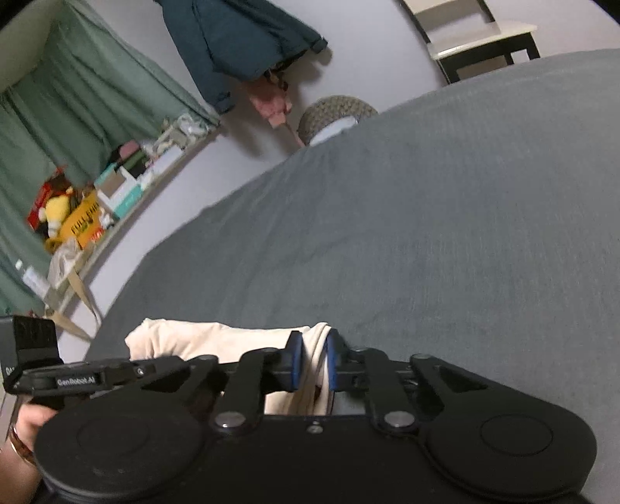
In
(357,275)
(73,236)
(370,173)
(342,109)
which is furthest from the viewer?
(342,109)

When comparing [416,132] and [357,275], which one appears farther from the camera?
[416,132]

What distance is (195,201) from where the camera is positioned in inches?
42.61

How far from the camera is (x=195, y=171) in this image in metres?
1.102

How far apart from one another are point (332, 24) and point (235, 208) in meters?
1.218

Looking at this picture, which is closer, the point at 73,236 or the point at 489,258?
the point at 489,258

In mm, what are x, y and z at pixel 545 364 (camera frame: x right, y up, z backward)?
(94, -39, -87)

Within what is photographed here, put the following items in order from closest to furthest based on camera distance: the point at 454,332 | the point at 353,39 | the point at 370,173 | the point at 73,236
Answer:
the point at 454,332 < the point at 370,173 < the point at 73,236 < the point at 353,39

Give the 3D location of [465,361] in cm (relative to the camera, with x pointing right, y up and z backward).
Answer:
(6.6, -4.1, -11.2)

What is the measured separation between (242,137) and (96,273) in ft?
3.251

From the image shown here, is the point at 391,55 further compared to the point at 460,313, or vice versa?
the point at 391,55

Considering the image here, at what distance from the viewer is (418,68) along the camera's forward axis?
1094 mm

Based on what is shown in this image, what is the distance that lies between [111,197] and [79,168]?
0.651 m

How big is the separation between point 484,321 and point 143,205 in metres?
1.082

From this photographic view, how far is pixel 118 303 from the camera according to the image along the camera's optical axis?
66.9 centimetres

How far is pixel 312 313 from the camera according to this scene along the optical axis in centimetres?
19.2

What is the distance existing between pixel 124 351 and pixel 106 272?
519 mm

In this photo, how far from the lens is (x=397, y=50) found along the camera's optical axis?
104.7 cm

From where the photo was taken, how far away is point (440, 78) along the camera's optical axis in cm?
109.9

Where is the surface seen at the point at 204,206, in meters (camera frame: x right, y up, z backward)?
(-0.474, 0.267, -1.115)

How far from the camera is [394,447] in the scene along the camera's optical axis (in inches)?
1.98

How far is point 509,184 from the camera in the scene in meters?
0.152

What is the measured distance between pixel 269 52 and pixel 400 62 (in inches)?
25.01
